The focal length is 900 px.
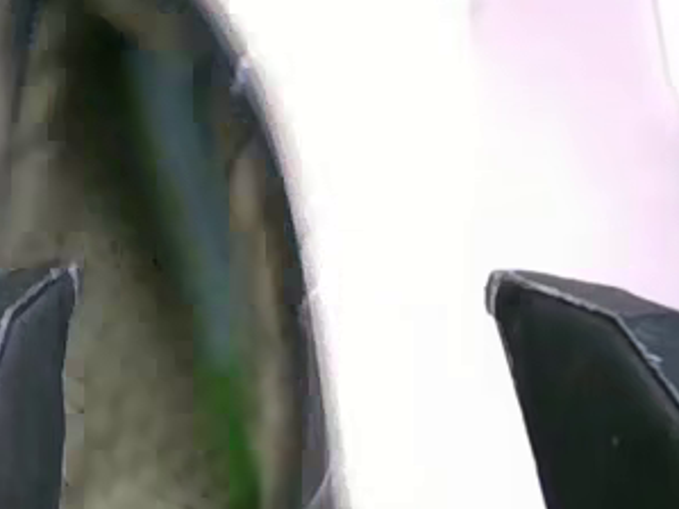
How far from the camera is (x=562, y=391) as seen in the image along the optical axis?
0.091 meters

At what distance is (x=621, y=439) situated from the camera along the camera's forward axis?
80 mm

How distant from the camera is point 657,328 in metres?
0.083

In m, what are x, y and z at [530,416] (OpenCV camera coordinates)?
(0.020, 0.017, 0.101)

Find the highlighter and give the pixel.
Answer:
(223, 435)

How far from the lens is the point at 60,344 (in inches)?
3.60

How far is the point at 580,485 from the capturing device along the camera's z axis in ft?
0.285

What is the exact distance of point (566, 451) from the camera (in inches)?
3.53

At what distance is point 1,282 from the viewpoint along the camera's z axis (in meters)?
0.088

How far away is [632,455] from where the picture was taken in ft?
0.256

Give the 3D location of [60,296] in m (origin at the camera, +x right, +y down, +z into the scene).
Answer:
(-0.029, 0.004, 0.091)
